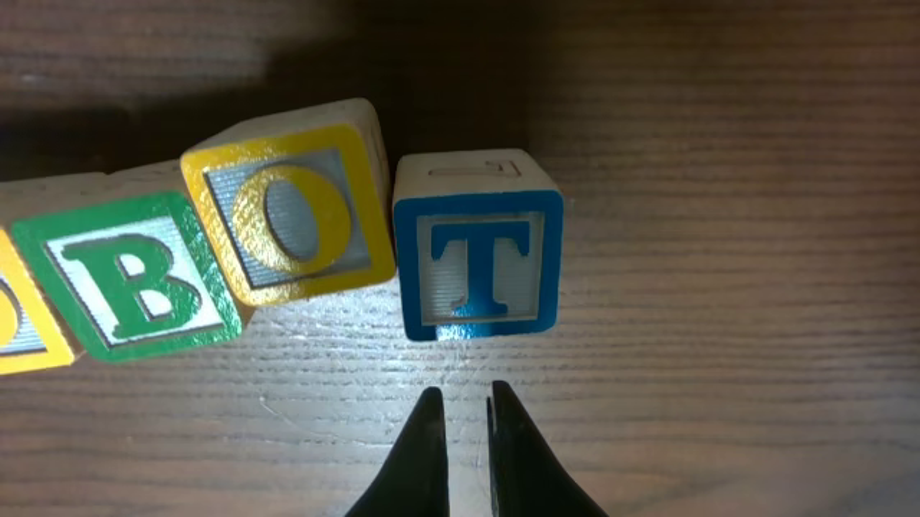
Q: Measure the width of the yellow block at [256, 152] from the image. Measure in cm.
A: About 3.0 cm
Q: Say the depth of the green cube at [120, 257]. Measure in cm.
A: About 8.0 cm
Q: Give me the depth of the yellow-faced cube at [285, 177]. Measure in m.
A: About 0.076 m
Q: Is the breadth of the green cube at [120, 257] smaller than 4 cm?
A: Yes
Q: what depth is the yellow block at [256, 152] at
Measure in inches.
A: About 2.9 in
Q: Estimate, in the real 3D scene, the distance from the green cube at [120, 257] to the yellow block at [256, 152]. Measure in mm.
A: About 31 mm
